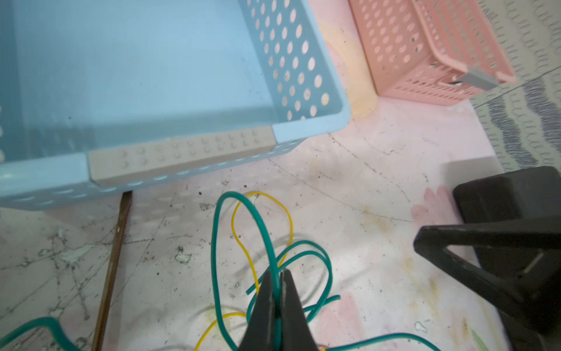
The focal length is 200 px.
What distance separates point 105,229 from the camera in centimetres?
13.5

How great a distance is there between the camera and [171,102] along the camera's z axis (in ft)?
0.570

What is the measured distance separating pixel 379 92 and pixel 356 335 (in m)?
0.284

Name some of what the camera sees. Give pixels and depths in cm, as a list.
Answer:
- screwdriver shaft (114, 258): 12.9 cm

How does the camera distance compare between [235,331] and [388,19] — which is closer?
[235,331]

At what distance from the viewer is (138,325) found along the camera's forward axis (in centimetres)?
12.8

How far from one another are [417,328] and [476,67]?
39.4 cm

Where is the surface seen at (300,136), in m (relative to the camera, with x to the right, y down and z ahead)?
(0.014, -0.019, 0.114)

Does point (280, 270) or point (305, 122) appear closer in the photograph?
point (305, 122)

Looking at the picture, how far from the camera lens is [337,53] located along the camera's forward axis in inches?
11.36

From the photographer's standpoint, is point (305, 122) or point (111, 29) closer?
point (305, 122)

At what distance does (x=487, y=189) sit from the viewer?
256 mm

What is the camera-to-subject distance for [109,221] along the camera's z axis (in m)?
0.137

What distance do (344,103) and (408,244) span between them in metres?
0.194

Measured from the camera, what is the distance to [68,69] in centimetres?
15.1

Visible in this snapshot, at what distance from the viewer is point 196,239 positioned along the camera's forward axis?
0.506 ft

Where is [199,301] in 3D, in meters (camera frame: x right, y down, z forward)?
(-0.057, 0.089, 0.144)

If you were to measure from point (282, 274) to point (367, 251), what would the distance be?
0.156m
